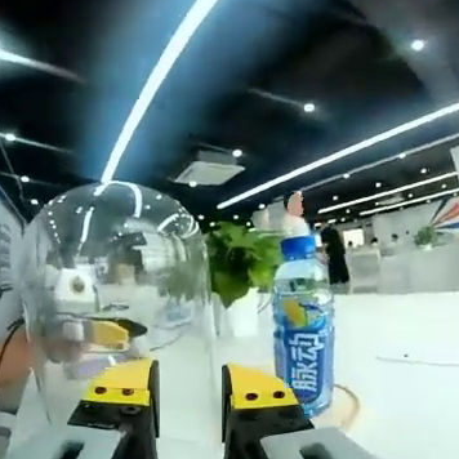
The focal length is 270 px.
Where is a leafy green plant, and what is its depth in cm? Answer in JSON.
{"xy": [245, 262], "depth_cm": 66.1}
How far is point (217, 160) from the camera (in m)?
4.051
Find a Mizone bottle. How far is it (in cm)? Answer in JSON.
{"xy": [303, 326], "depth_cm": 24.6}
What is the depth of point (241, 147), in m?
3.813
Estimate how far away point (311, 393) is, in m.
0.237
